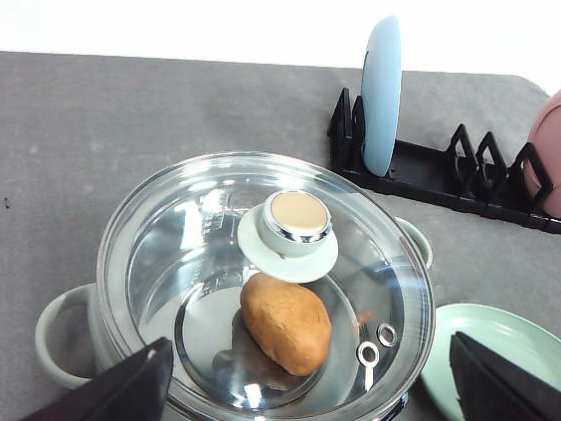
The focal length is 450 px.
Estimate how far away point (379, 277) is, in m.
0.398
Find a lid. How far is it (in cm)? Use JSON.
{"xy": [173, 268], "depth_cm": 38.2}
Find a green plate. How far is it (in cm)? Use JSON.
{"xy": [514, 337], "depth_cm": 54.1}
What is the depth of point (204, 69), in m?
0.732
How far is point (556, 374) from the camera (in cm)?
52.7
